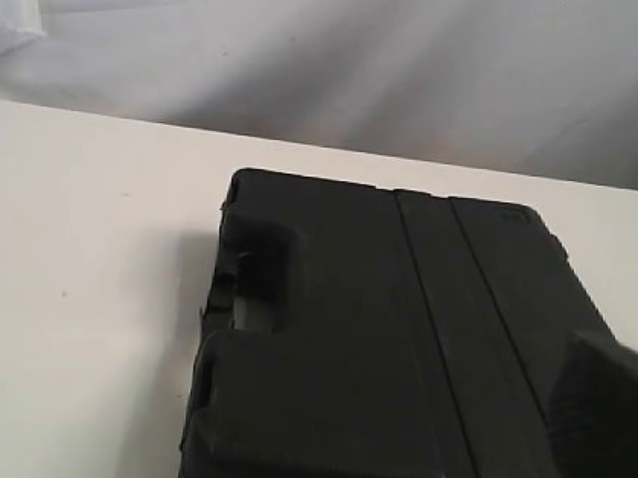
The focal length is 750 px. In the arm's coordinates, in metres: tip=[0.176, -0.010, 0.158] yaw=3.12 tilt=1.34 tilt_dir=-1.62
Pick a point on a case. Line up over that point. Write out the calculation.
Case: at (392, 373)
Going straight down, the gripper lands: below the picture
Offset right in the picture ~ 0.083 m
Offset up in the picture ~ 0.162 m
Picture right, in the arm's axes = (cos(yaw), sin(yaw)) = (cos(3.12), sin(3.12)) = (-1.000, 0.022)
Picture up, in the arm's axes = (-sin(yaw), cos(yaw)) = (-0.022, -1.000)
Move = offset right * picture right + offset up * picture up = 0.083 * (-1.000, 0.022) + 0.162 * (-0.022, -1.000) = (-0.087, -0.160) m
Goal = tip + move = (0.176, -0.010) + (-0.087, -0.160) = (0.089, -0.170) m
Distance to move = sqrt((-0.087)**2 + (-0.160)**2) = 0.182 m
Lined up before moving (within 0.02 m)? 0.182 >= 0.02, so no
